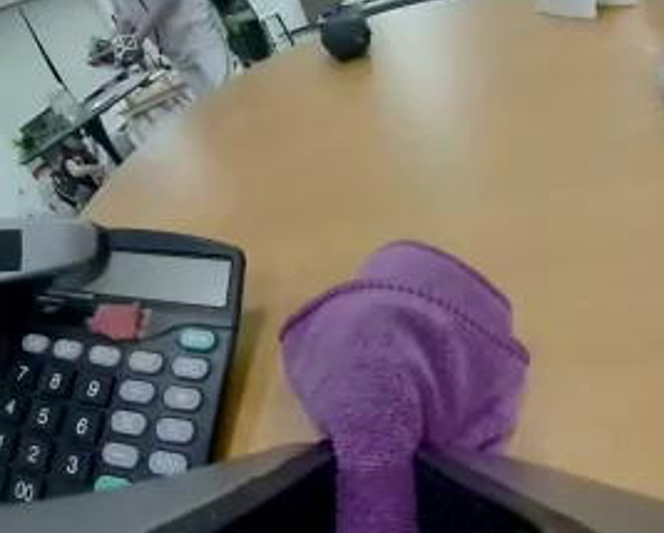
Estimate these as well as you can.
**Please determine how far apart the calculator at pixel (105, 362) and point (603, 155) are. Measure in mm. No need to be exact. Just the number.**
292

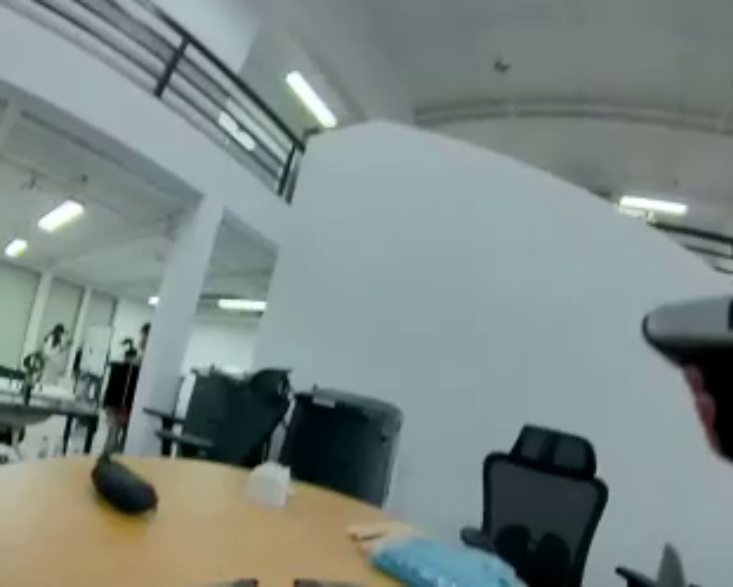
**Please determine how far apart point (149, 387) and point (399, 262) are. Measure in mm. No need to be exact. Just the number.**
2047

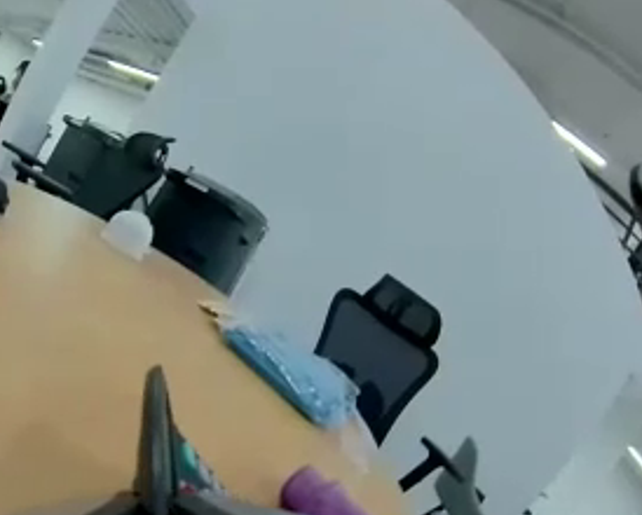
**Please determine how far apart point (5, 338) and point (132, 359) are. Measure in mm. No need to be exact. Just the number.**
123

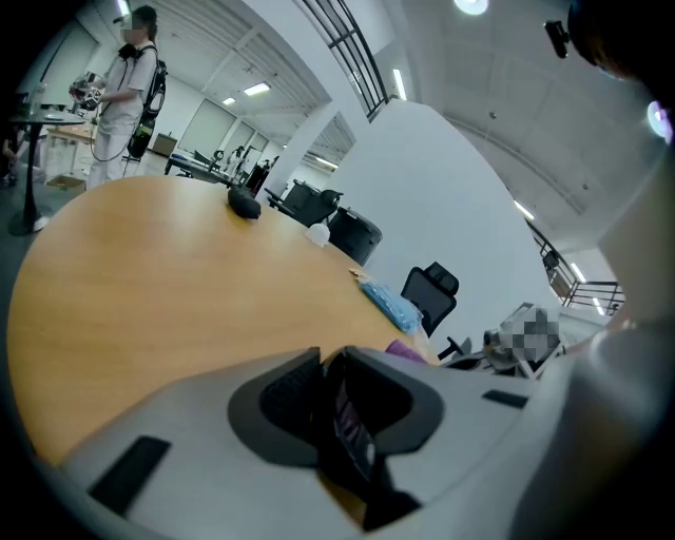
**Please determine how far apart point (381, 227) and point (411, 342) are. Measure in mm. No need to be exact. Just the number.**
2063

